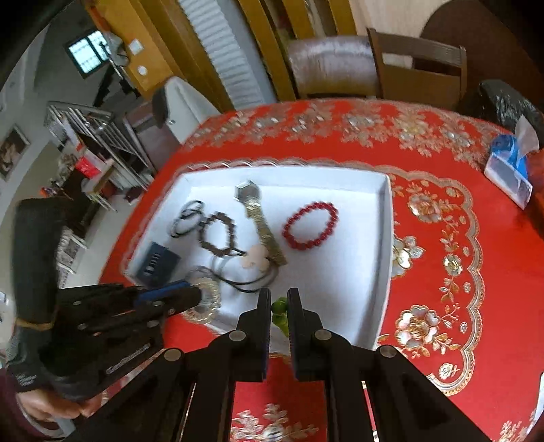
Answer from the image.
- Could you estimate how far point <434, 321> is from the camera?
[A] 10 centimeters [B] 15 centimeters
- B
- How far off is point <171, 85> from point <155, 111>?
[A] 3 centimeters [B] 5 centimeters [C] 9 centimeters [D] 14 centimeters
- D
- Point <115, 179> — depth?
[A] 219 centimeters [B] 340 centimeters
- A
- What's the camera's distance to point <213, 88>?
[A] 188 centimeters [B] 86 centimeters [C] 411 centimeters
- B
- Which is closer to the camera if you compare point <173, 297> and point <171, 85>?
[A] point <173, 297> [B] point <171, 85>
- A
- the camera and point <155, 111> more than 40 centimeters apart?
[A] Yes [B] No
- A
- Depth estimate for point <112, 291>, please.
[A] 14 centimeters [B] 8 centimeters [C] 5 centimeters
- A
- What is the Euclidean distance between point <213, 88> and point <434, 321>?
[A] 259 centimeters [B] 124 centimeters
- B
